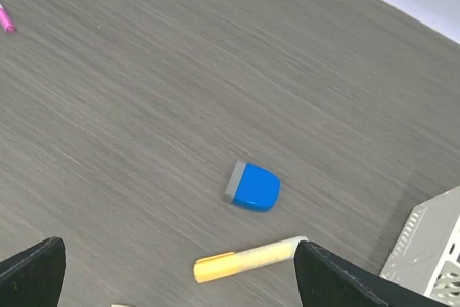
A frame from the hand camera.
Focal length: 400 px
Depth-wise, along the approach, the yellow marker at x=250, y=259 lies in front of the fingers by 0.12 m.
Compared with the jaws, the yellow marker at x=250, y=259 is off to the right.
